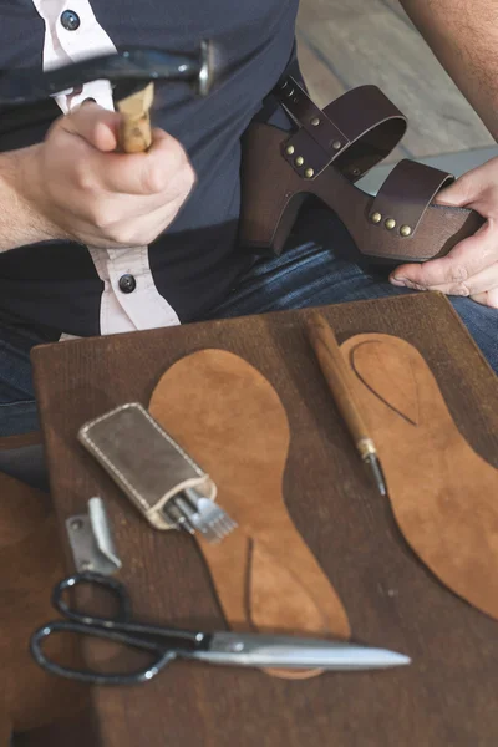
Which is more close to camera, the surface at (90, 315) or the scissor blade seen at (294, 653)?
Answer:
scissor blade seen at (294, 653)
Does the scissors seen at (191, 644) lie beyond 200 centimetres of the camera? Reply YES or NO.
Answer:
NO
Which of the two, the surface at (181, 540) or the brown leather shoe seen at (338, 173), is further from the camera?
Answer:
brown leather shoe seen at (338, 173)
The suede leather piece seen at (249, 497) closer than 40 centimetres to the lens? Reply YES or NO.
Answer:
NO
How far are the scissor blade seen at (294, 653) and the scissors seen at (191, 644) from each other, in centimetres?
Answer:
6.5
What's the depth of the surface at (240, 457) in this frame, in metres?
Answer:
0.905
